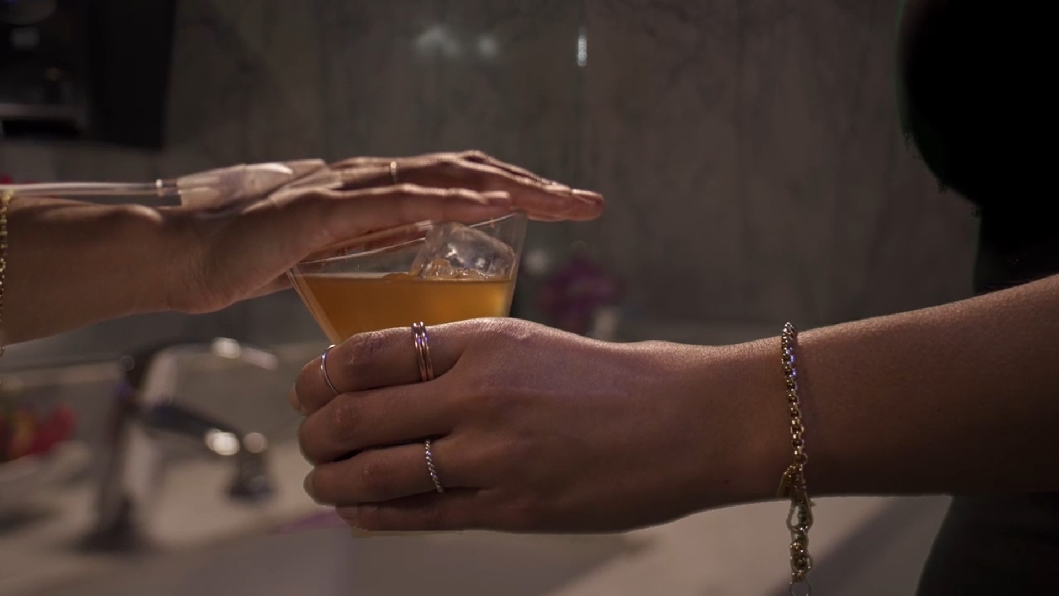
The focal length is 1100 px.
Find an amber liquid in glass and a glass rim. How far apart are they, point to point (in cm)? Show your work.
Amber liquid in glass: pixel (397, 301), depth: about 41.2 cm
Glass rim: pixel (403, 244), depth: about 43.2 cm
Difference in the image plane: about 2.2 cm
Depth difference = 43.2 - 41.2 = 2.0 cm
Total distance = sqrt(difference in the image plane^2 + depth difference^2) = sqrt(2.2^2 + 2.0^2) = 3.0 cm
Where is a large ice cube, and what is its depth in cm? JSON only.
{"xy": [463, 254], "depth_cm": 43.1}
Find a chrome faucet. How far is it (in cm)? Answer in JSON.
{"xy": [158, 422], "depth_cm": 68.6}
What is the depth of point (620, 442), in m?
0.340
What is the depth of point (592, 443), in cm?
34.1
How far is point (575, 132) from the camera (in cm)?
84.5
